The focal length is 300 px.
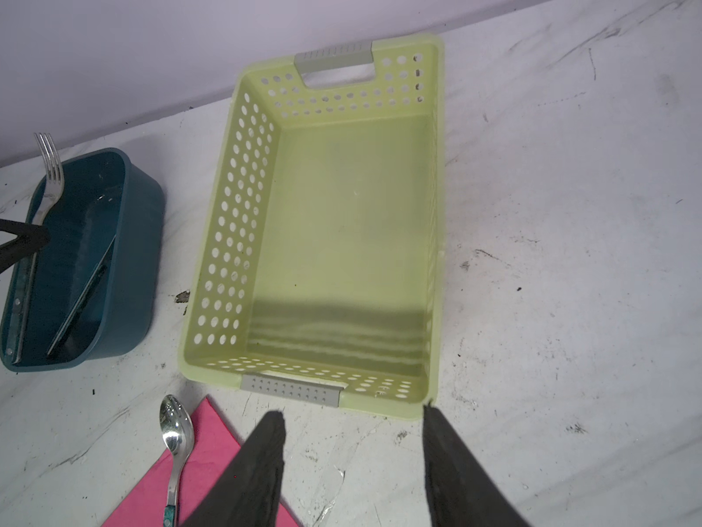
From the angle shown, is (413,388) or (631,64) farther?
(631,64)

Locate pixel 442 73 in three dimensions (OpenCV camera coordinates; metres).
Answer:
(0.076, -0.149, 0.245)

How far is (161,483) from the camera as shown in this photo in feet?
1.025

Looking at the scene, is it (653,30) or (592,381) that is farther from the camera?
(653,30)

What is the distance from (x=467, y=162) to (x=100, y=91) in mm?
546

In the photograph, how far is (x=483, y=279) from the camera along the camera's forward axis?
279mm

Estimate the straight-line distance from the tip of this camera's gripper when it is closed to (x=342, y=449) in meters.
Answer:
0.215

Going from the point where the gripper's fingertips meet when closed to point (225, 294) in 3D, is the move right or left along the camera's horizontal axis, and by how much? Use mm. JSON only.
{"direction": "left", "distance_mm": 122}

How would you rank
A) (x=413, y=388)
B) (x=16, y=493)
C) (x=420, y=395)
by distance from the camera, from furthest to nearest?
(x=16, y=493), (x=413, y=388), (x=420, y=395)

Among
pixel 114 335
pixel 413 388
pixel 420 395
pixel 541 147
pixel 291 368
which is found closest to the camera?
pixel 420 395

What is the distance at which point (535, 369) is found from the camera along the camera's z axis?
0.830ft

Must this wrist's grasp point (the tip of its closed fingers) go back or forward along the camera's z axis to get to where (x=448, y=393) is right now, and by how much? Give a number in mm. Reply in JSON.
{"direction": "forward", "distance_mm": 170}

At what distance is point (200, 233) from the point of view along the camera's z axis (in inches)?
14.93

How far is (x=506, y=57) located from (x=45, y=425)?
69.2 centimetres

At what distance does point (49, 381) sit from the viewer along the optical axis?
0.389 meters

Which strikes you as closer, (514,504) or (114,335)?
(514,504)

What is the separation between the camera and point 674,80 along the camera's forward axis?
0.274 metres

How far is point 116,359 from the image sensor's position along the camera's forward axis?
0.369 metres

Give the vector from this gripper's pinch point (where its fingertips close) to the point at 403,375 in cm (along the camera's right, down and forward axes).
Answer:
(5.0, 4.9, 18.2)

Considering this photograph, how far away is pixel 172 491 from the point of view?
301mm

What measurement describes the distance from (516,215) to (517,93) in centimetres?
13.0

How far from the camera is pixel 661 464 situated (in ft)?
0.725

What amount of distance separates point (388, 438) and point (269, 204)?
265mm

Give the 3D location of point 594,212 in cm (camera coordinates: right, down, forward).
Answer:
(22.0, -4.4, 26.8)

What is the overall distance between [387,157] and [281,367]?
9.17 inches

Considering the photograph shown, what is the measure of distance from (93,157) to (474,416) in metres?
0.528

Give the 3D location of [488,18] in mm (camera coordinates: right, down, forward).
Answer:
(168, -281, 355)
